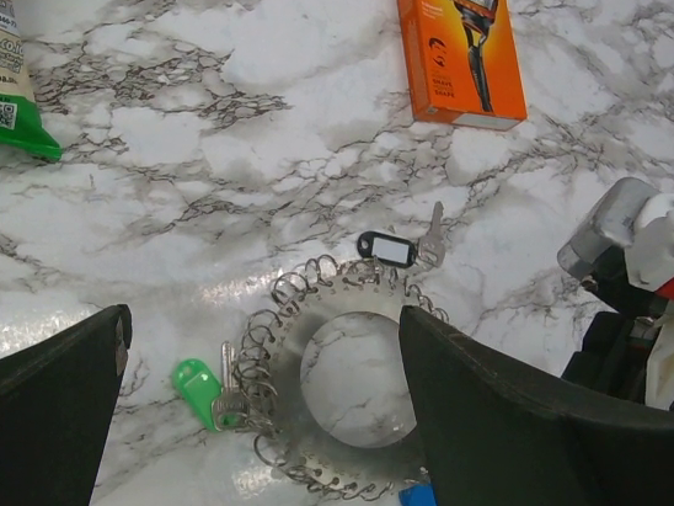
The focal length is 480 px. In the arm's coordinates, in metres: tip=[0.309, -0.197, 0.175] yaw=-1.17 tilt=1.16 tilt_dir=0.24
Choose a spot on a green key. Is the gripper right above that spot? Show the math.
Green key: pixel (194, 390)
Going straight down, the gripper lands at: (183, 352)
Offset right in the image ~ 0.006 m
Offset up in the image ~ -0.022 m
Image right, in the arm's axes = (cos(yaw), sin(yaw)) = (cos(-1.17), sin(-1.17)) = (0.390, -0.921)
Image up, in the arm's axes = (-sin(yaw), cos(yaw)) = (0.921, 0.390)
Move = offset right * image right + offset up * image up = 0.006 * (0.390, -0.921) + (-0.022) * (0.921, 0.390) = (-0.018, -0.014) m
Target = tip + move = (0.309, -0.197) + (-0.018, -0.014) = (0.291, -0.211) m
Distance to move = sqrt((-0.018)**2 + (-0.014)**2) = 0.023 m
Lined up (within 0.02 m)? 0.023 >= 0.02, so no
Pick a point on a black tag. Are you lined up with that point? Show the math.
Black tag: pixel (385, 249)
Going straight down, the gripper lands at: (183, 352)
Offset right in the image ~ 0.143 m
Offset up in the image ~ 0.078 m
Image right, in the arm's axes = (cos(yaw), sin(yaw)) = (cos(-1.17), sin(-1.17)) = (0.390, -0.921)
Image up, in the arm's axes = (-sin(yaw), cos(yaw)) = (0.921, 0.390)
Move = offset right * image right + offset up * image up = 0.143 * (0.390, -0.921) + 0.078 * (0.921, 0.390) = (0.128, -0.101) m
Target = tip + move = (0.309, -0.197) + (0.128, -0.101) = (0.437, -0.298) m
Distance to move = sqrt(0.128**2 + (-0.101)**2) = 0.163 m
Lined up (within 0.02 m)? 0.163 >= 0.02, so no
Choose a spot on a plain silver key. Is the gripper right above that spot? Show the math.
Plain silver key: pixel (431, 234)
Going straight down, the gripper lands at: (183, 352)
Offset right in the image ~ 0.185 m
Offset up in the image ~ 0.094 m
Image right, in the arm's axes = (cos(yaw), sin(yaw)) = (cos(-1.17), sin(-1.17)) = (0.390, -0.921)
Image up, in the arm's axes = (-sin(yaw), cos(yaw)) = (0.921, 0.390)
Move = offset right * image right + offset up * image up = 0.185 * (0.390, -0.921) + 0.094 * (0.921, 0.390) = (0.159, -0.134) m
Target = tip + move = (0.309, -0.197) + (0.159, -0.134) = (0.468, -0.331) m
Distance to move = sqrt(0.159**2 + (-0.134)**2) = 0.208 m
Lined up (within 0.02 m)? 0.208 >= 0.02, so no
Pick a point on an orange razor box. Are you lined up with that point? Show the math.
Orange razor box: pixel (459, 36)
Going straight down, the gripper lands at: (183, 352)
Offset right in the image ~ 0.209 m
Offset up in the image ~ 0.261 m
Image right, in the arm's axes = (cos(yaw), sin(yaw)) = (cos(-1.17), sin(-1.17)) = (0.390, -0.921)
Image up, in the arm's axes = (-sin(yaw), cos(yaw)) = (0.921, 0.390)
Move = offset right * image right + offset up * image up = 0.209 * (0.390, -0.921) + 0.261 * (0.921, 0.390) = (0.322, -0.091) m
Target = tip + move = (0.309, -0.197) + (0.322, -0.091) = (0.631, -0.288) m
Distance to move = sqrt(0.322**2 + (-0.091)**2) = 0.335 m
Lined up (within 0.02 m)? 0.335 >= 0.02, so no
